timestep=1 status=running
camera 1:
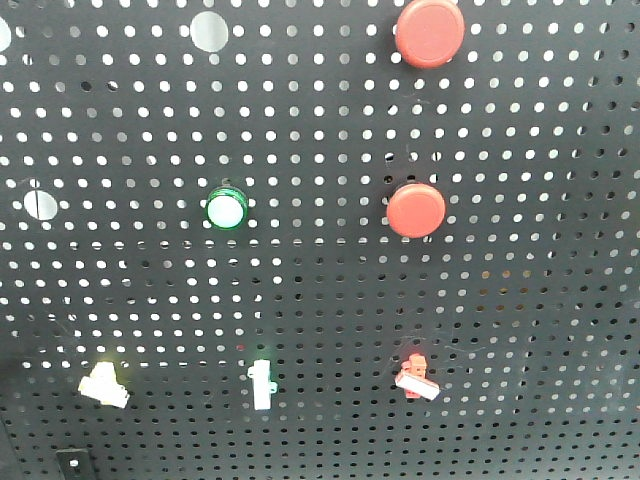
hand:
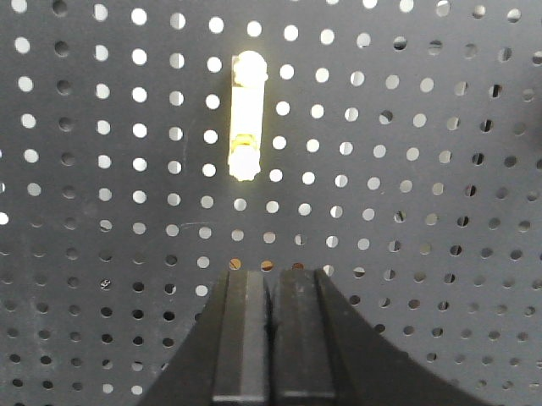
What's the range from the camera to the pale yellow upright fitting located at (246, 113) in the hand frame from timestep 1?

7.0 in

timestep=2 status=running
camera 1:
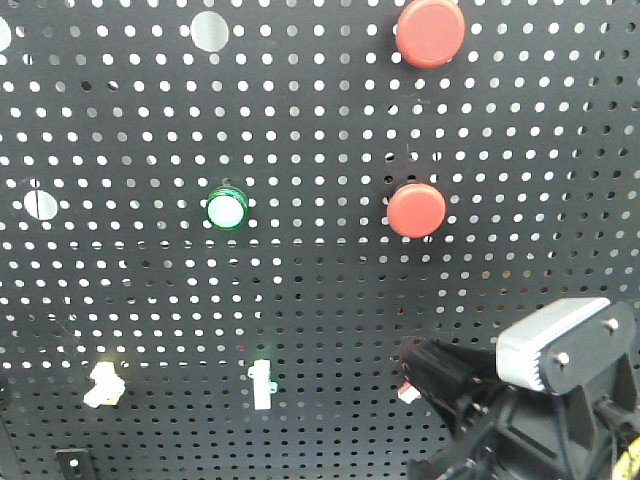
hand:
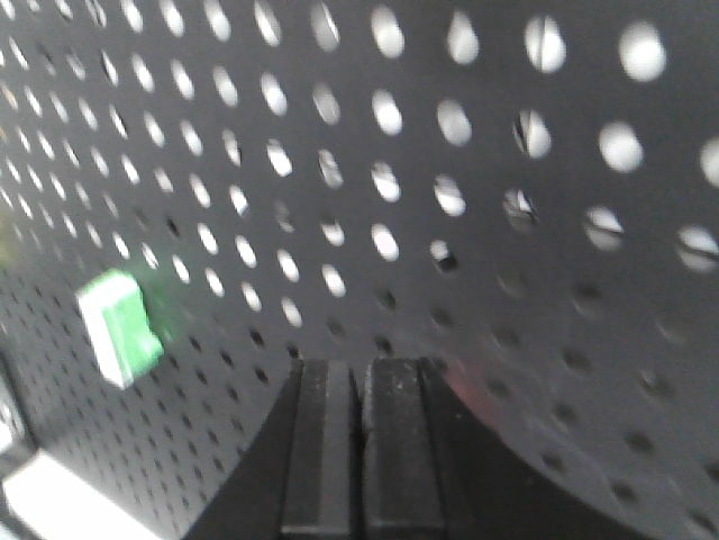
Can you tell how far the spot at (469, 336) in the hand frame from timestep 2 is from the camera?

5.7 in

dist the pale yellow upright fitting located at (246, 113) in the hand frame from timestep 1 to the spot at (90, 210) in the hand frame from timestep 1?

3.6 in

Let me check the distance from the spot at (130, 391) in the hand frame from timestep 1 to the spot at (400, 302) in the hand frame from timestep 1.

6.0 in

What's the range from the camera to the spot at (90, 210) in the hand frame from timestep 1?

8.0 in

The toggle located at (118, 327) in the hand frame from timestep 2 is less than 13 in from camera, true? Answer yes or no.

Yes

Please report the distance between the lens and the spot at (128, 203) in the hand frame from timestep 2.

7.9 in

